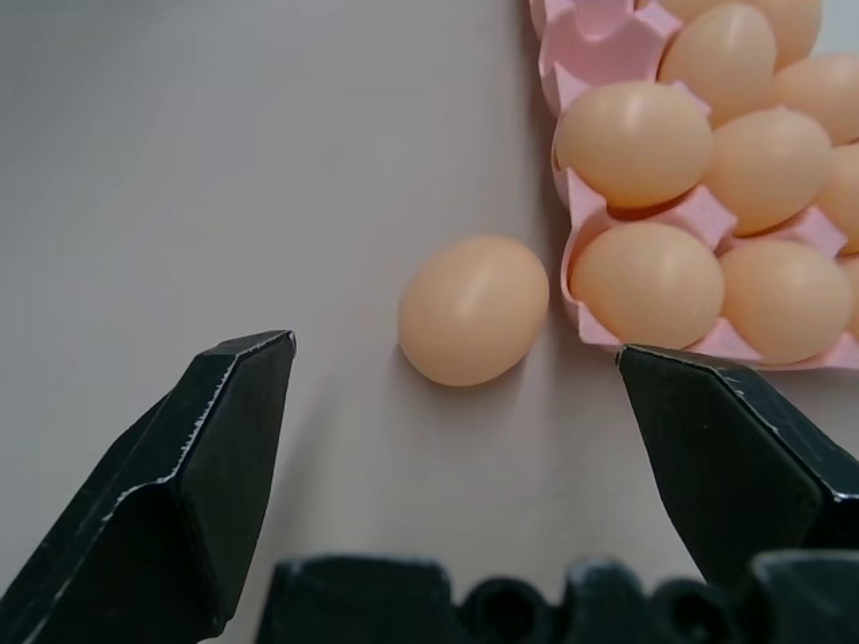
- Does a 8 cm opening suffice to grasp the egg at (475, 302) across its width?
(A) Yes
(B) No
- (A) Yes
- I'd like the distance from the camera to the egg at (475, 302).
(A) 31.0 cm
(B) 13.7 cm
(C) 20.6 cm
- (B) 13.7 cm
